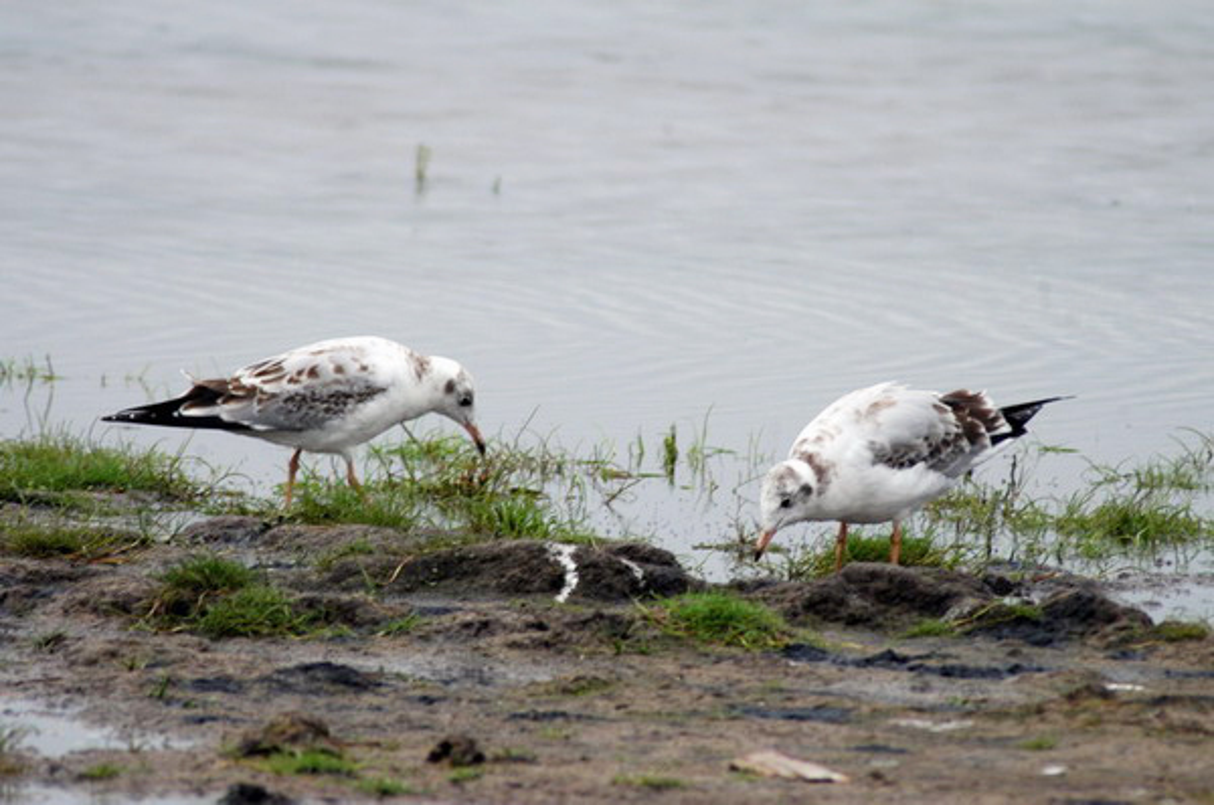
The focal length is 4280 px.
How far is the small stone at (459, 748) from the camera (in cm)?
1293.7
